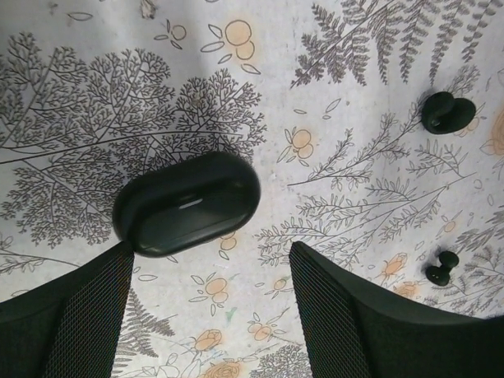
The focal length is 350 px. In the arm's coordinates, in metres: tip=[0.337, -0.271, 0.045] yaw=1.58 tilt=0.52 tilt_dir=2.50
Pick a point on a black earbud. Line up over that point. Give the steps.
Black earbud: at (447, 111)
Going straight down, the gripper lands at: (208, 239)
Gap right in the picture ≈ 0.136 m
Gap up in the picture ≈ 0.044 m
Picture right, in the arm's axes = (cos(yaw), sin(yaw)) = (cos(1.58), sin(1.58)) = (-0.009, 1.000)
Picture up, in the arm's axes = (-sin(yaw), cos(yaw)) = (-1.000, -0.009)
Move = gap right × picture right + gap up × picture up = 0.136 × (-0.009, 1.000) + 0.044 × (-1.000, -0.009) = (-0.045, 0.136) m
Goal = tip + move = (0.337, -0.271) + (-0.045, 0.136) = (0.292, -0.135) m
Length of the move = √((-0.045)² + 0.136²) = 0.143 m
Already lined up (within 0.02 m)? 0.143 ≥ 0.02, so no
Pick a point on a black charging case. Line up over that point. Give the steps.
Black charging case: at (183, 205)
Going straight down, the gripper lands at: (208, 239)
Gap right in the picture ≈ -0.010 m
Gap up in the picture ≈ 0.018 m
Picture right, in the arm's axes = (cos(yaw), sin(yaw)) = (cos(1.58), sin(1.58)) = (-0.009, 1.000)
Picture up, in the arm's axes = (-sin(yaw), cos(yaw)) = (-1.000, -0.009)
Move = gap right × picture right + gap up × picture up = -0.010 × (-0.009, 1.000) + 0.018 × (-1.000, -0.009) = (-0.018, -0.010) m
Goal = tip + move = (0.337, -0.271) + (-0.018, -0.010) = (0.319, -0.281) m
Length of the move = √((-0.018)² + (-0.010)²) = 0.021 m
Already lined up (within 0.02 m)? 0.021 ≥ 0.02, so no
